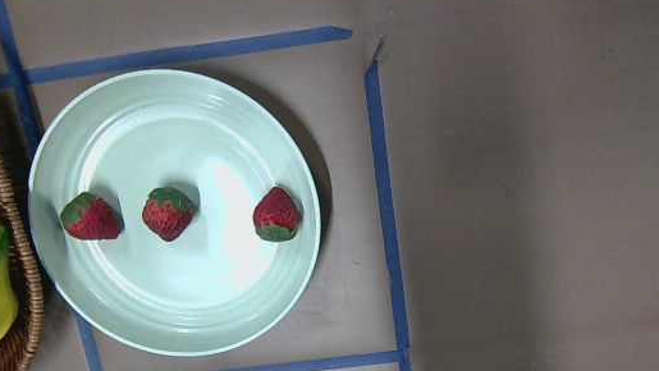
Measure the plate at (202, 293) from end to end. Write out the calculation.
Actual size ≈ 19.6 cm
Opposite edges: (30, 213), (319, 213)
Size in pixels = 319 - 30 = 289 px
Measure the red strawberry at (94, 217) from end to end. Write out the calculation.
Actual size ≈ 3.1 cm
Opposite edges: (70, 234), (110, 207)
Size in pixels = √((110 - 70)² + (234 - 207)²) = 48 px
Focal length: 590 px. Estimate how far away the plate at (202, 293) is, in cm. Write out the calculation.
Depth = focal length × actual size / size in pixels = 590 × 19.6 / 289 = 40.0 cm
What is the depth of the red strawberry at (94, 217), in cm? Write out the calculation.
Depth = focal length × actual size / size in pixels = 590 × 3.1 / 48 = 38.1 cm
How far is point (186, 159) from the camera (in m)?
0.41
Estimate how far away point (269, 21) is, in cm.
39.0
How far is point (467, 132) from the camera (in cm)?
40.8
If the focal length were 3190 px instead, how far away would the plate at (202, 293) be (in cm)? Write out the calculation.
Depth = focal length × actual size / size in pixels = 3190 × 19.6 / 289 = 216.3 cm
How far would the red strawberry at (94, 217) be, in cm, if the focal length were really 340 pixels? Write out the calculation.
Depth = focal length × actual size / size in pixels = 340 × 3.1 / 48 = 22.0 cm
